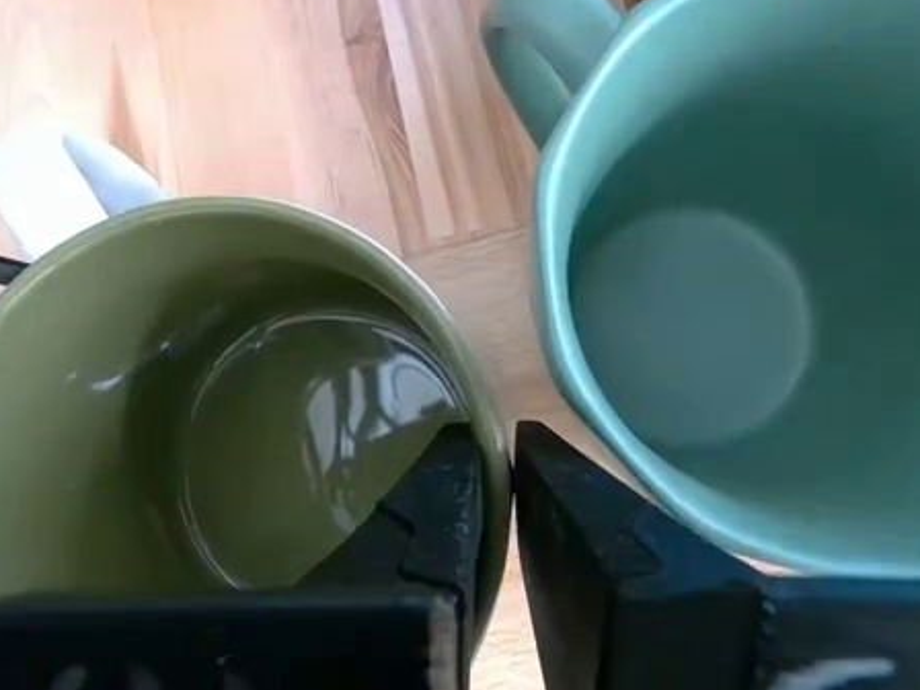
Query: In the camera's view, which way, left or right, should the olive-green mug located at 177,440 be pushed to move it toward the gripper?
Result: right
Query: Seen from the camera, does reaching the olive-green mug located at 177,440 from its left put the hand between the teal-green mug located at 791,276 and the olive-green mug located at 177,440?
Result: no
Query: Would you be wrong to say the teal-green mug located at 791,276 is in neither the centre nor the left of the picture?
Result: no
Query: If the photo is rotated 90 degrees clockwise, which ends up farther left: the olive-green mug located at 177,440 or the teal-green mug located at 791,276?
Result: the olive-green mug
